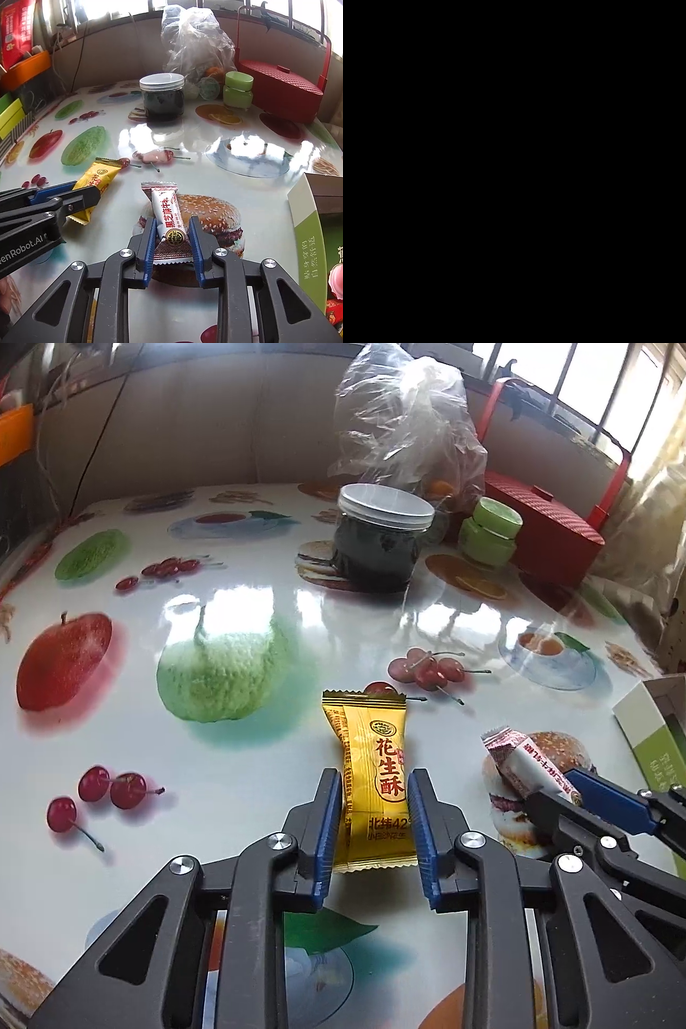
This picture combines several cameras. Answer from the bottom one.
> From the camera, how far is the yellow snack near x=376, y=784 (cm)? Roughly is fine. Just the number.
11
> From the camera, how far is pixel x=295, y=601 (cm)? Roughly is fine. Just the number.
21
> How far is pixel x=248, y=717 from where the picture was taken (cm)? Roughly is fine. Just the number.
15
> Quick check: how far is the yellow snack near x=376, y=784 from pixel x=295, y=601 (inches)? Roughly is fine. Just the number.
5
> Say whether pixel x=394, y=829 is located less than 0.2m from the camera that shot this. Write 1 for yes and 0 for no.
1
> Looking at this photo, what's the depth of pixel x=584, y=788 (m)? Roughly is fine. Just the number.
0.12
